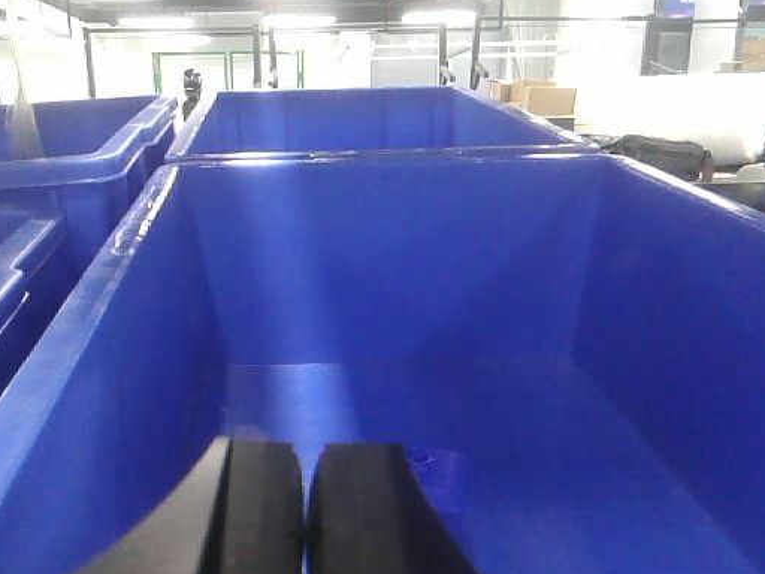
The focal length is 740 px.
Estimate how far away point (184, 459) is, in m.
0.47
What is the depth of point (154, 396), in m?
0.39
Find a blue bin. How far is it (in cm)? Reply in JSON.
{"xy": [278, 123], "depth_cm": 97.5}
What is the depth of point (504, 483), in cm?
45.3
